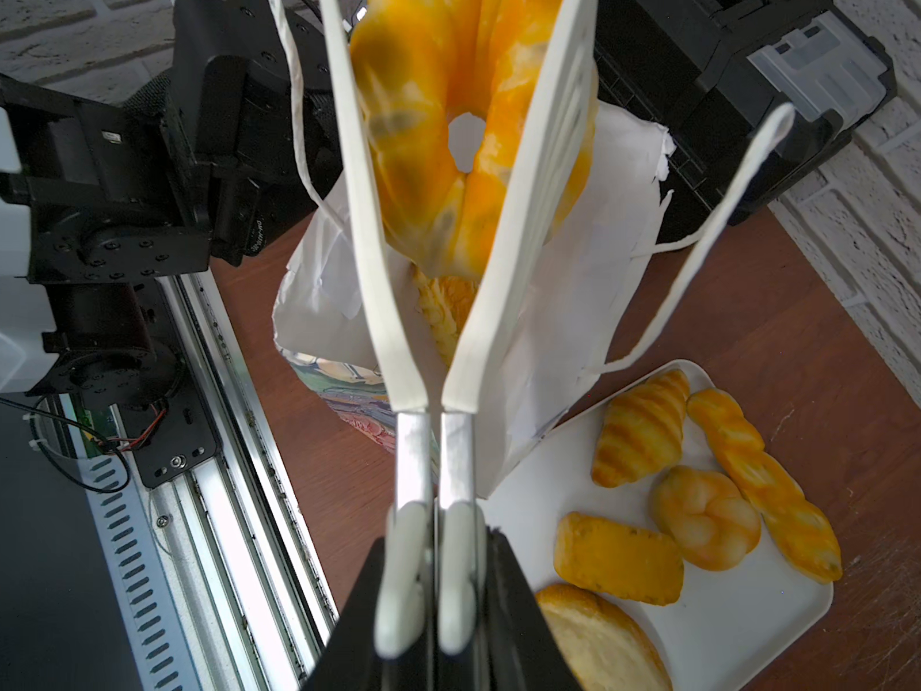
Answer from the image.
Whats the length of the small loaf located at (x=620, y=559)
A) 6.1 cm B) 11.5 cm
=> B
